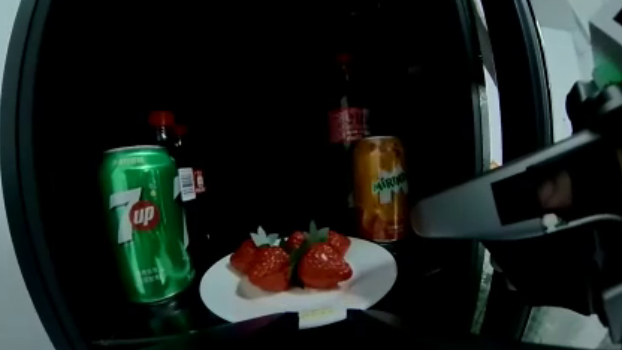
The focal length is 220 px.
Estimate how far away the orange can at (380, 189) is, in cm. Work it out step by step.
Actual size ~ 5.9 cm
Edges: (353, 189), (407, 189)
Size in pixels = 407 - 353 = 54 px
Depth = focal length * actual size / size in pixels = 220 * 5.9 / 54 = 24.0 cm
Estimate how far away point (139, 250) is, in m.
0.134
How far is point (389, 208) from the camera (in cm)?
23.6
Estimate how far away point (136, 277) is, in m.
0.133
